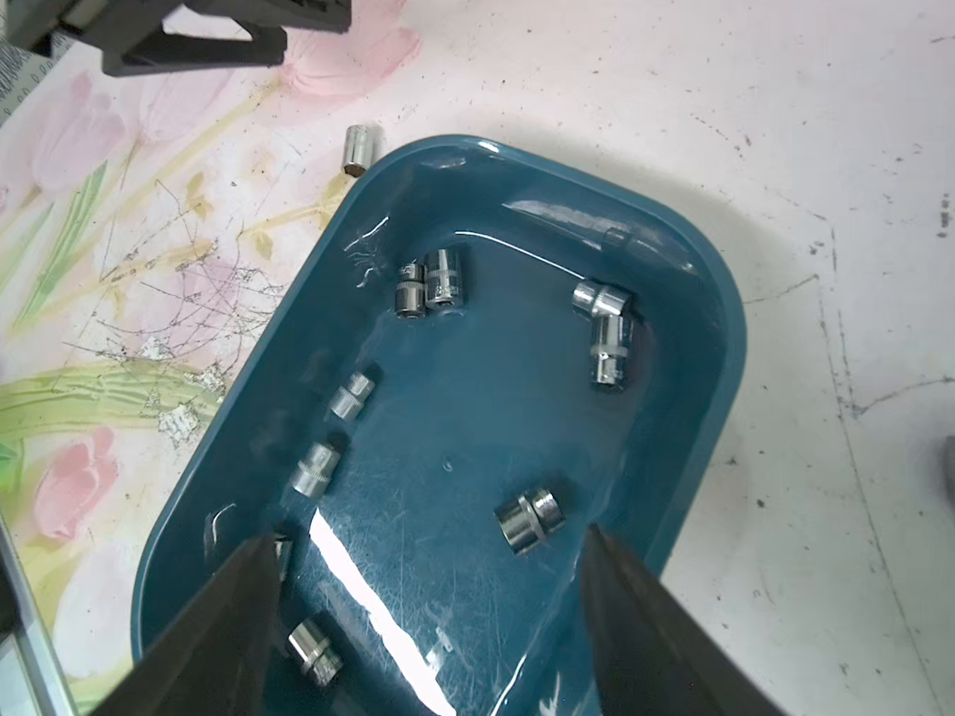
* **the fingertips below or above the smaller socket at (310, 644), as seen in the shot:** Above
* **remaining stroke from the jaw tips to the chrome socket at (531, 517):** 83 mm
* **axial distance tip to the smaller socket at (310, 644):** 62 mm
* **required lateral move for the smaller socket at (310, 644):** Left
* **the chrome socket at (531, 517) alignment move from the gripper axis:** Right: 46 mm; down: 87 mm
